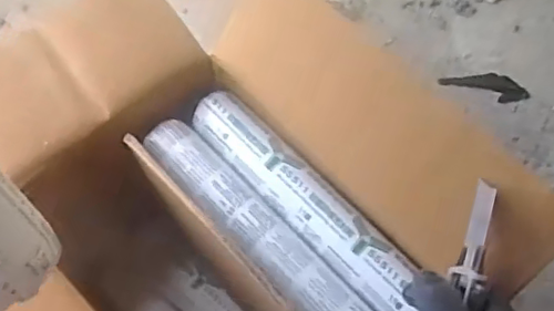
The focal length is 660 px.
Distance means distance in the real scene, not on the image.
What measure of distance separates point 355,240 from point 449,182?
0.331 ft

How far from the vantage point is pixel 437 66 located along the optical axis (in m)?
0.811

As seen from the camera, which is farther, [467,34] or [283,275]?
[467,34]

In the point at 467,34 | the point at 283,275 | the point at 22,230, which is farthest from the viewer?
the point at 467,34

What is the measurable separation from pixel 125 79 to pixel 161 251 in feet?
0.719

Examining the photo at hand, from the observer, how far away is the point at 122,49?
0.531m

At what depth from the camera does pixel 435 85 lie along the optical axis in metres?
0.801

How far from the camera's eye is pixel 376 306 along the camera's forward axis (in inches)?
20.26

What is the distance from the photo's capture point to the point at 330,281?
51.9cm

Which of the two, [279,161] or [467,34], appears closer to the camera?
[279,161]

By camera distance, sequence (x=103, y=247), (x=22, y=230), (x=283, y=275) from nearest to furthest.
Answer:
(x=22, y=230) < (x=283, y=275) < (x=103, y=247)

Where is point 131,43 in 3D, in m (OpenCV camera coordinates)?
(-0.118, -0.091, 0.532)

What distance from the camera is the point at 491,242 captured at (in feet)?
1.493

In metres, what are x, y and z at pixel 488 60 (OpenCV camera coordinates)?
(0.265, -0.119, 0.807)

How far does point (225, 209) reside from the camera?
1.760ft

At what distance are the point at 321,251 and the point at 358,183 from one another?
64 mm

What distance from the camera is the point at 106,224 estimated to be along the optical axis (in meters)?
0.667

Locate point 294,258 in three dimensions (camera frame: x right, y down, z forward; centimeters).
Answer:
(1.4, 8.1, 52.2)

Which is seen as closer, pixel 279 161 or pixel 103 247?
pixel 279 161

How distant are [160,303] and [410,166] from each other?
319 millimetres

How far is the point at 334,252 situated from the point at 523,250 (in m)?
0.149

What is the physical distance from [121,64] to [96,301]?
0.838ft

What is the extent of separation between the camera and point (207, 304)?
67.7 cm
